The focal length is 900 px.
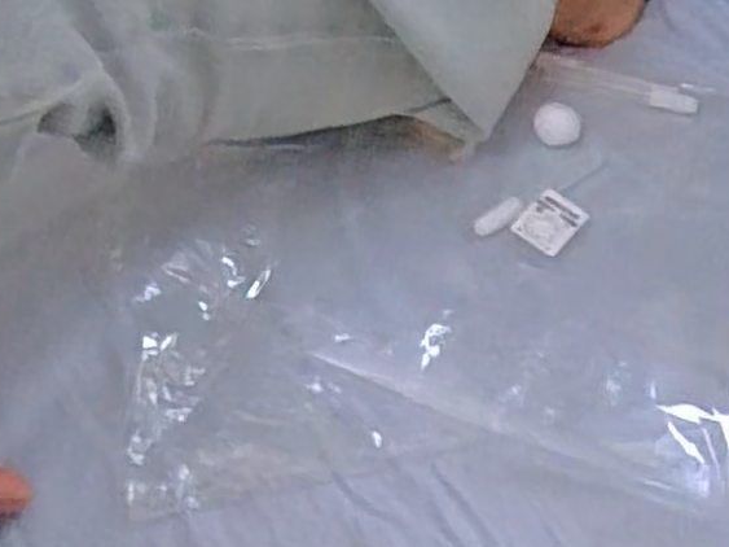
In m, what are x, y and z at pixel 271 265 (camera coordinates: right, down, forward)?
(-0.051, -0.005, 0.498)

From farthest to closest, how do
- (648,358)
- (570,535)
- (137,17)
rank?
(648,358) > (570,535) > (137,17)

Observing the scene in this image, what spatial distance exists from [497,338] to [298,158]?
0.17m

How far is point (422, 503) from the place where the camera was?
1.390 ft

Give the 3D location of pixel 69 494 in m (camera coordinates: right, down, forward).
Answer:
(-0.135, 0.101, 0.419)

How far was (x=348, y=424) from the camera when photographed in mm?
444

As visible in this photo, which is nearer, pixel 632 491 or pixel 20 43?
pixel 20 43

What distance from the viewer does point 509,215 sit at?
0.52 m

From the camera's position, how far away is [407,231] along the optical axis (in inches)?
20.47

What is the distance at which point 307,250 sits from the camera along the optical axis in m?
0.51

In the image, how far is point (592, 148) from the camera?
56.5 cm

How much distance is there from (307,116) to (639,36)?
288 millimetres

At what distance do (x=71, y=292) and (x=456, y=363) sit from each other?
205 millimetres

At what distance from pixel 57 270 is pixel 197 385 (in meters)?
0.10

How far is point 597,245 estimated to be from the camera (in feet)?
1.69

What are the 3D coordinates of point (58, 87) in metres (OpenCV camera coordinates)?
(-0.109, -0.067, 0.327)

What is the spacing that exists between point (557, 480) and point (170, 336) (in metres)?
0.21

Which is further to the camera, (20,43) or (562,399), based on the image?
(562,399)

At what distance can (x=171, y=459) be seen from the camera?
42.9 centimetres

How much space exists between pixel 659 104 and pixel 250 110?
0.934ft

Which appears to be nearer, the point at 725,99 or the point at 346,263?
the point at 346,263

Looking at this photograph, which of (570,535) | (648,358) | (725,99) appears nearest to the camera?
(570,535)

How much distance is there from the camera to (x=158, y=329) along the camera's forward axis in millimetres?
469
